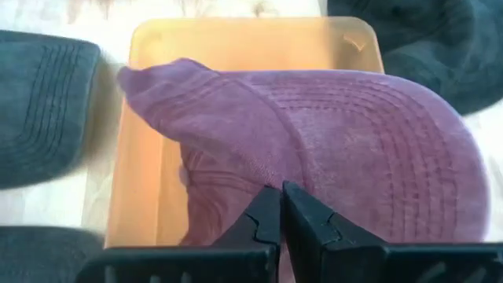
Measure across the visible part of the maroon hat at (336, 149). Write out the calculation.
True span ≈ 12.9 cm
Edges: (182, 151), (476, 149)
Span in the image = √((476 − 182)² + (151 − 149)²) = 294 px
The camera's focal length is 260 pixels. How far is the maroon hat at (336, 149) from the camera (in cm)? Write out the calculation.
Distance = focal length × true span / span in the image = 260 × 12.9 / 294 = 11.4 cm
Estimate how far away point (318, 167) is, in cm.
11.1
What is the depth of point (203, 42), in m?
0.21
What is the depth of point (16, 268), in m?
0.18
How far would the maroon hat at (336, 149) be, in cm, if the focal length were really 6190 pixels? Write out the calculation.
Distance = focal length × true span / span in the image = 6190 × 12.9 / 294 = 271.6 cm
